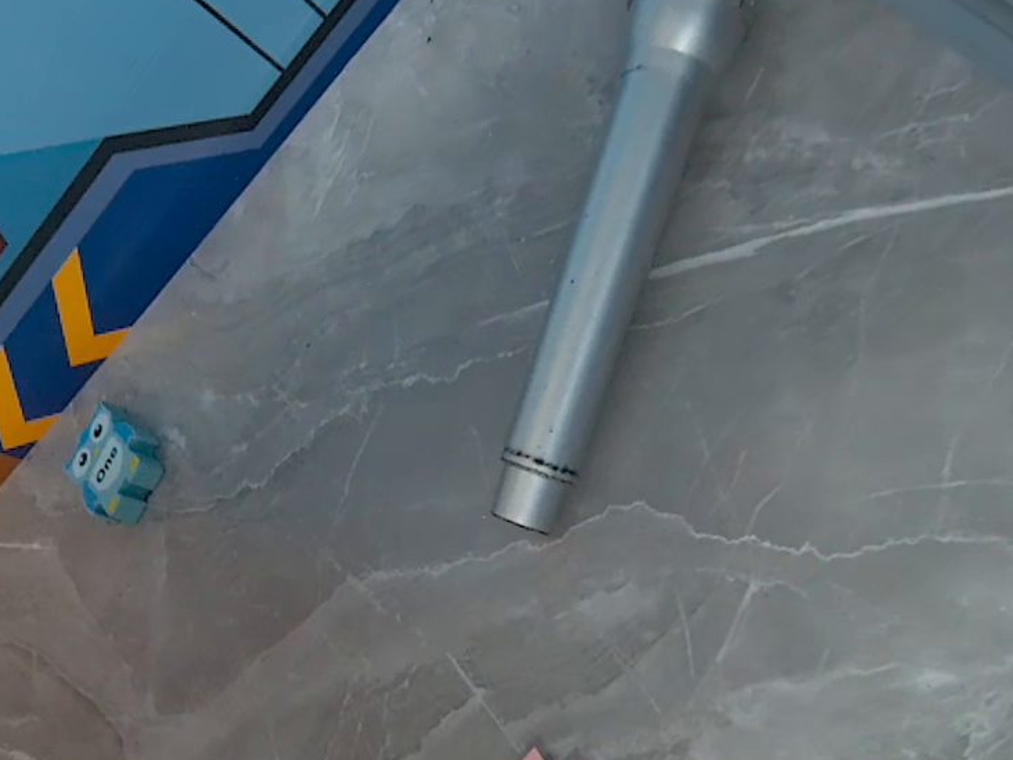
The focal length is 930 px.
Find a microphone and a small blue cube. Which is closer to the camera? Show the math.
Microphone: pixel (626, 231), depth ≈ 36.5 cm
Small blue cube: pixel (114, 467), depth ≈ 54.7 cm
Compare the depths: 36.5 < 54.7
Answer: microphone
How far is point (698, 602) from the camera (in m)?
0.34
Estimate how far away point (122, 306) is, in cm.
62.2
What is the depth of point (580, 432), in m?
0.36
